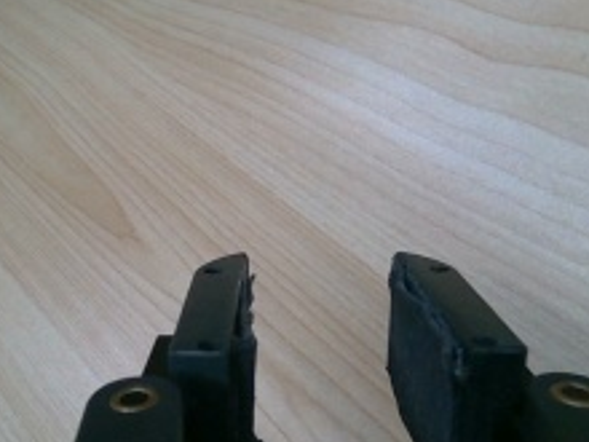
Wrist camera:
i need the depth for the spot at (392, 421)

Roughly 5.5 in.

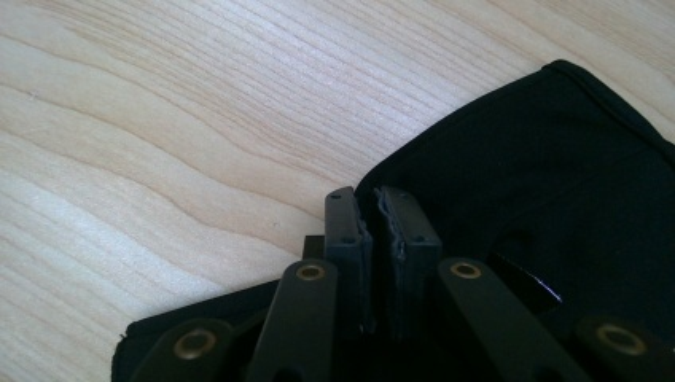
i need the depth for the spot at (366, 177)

Roughly 4.2 in.

